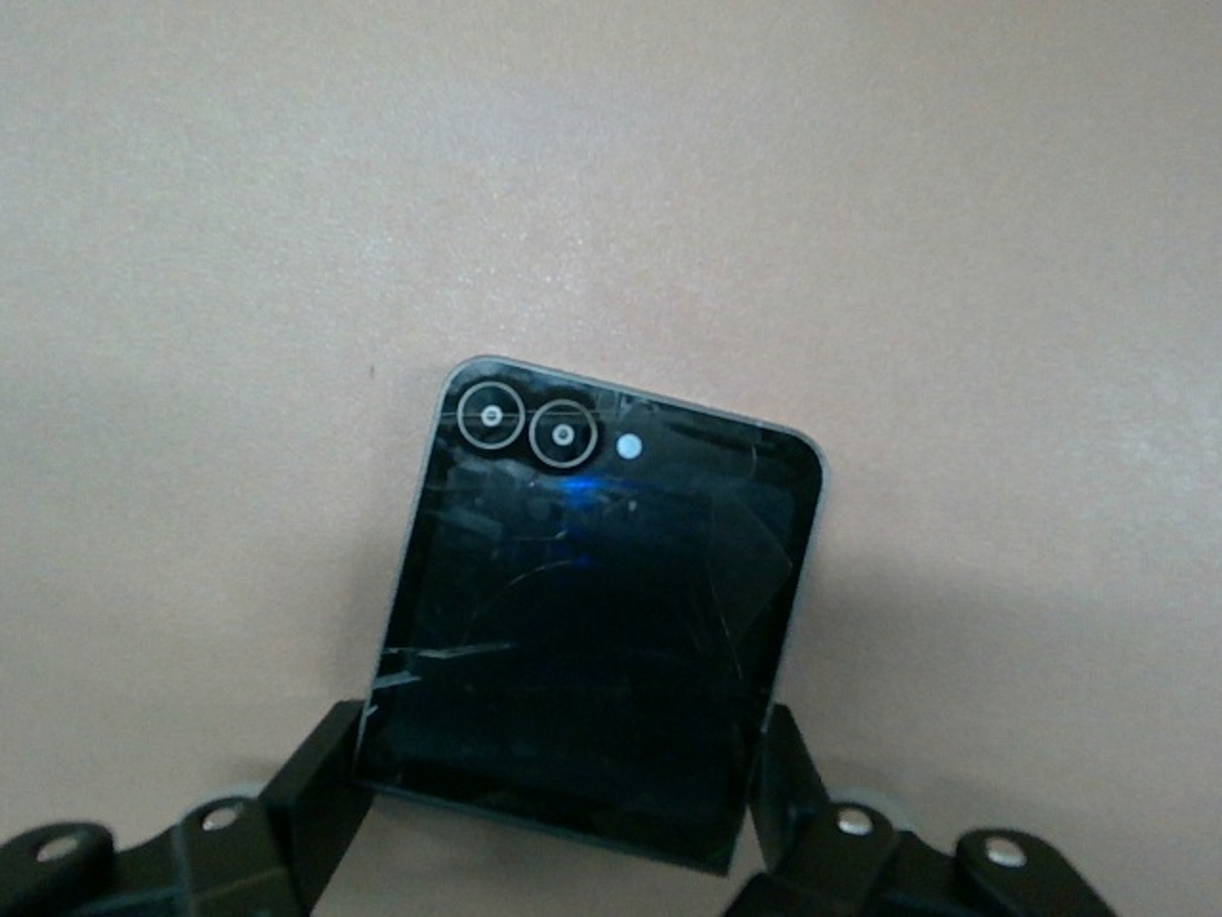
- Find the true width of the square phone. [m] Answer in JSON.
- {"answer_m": 0.073}
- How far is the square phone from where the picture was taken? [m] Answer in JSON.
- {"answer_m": 0.139}
